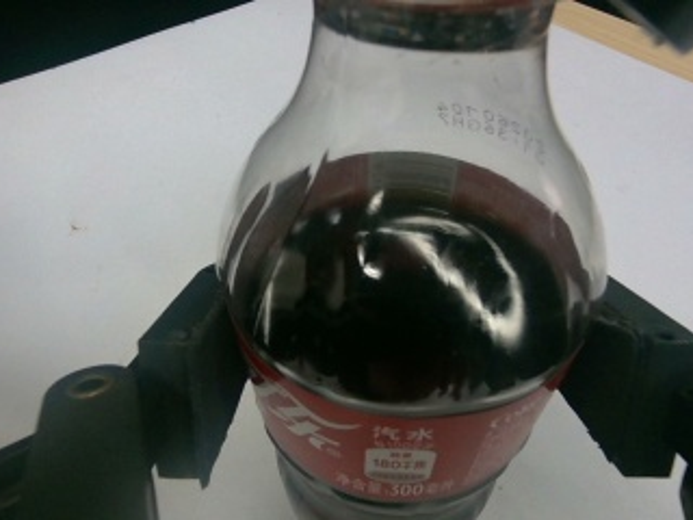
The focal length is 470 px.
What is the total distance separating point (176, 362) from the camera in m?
0.069

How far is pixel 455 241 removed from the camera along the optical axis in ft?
0.204

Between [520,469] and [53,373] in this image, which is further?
[53,373]

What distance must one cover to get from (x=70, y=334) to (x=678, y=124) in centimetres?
37.7

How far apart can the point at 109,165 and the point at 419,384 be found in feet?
0.987

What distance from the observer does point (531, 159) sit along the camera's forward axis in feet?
0.206

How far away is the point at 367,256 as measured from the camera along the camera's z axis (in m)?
0.062

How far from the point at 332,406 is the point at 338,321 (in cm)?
1.3

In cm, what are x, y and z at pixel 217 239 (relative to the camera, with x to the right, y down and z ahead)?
(-7.1, -1.1, 26.0)

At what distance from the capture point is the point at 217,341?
0.256 feet

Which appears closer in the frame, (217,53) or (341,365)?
(341,365)

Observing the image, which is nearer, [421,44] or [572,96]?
[421,44]

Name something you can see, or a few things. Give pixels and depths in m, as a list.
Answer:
- cola bottle (414,293): 0.062 m

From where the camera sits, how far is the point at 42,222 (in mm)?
274

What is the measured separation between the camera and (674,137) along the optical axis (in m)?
0.292

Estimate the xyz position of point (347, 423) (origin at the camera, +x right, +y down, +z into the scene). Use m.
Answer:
(0.000, 0.023, 0.067)

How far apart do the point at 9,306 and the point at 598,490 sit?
0.279 metres

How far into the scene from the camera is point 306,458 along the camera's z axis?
8.0 cm
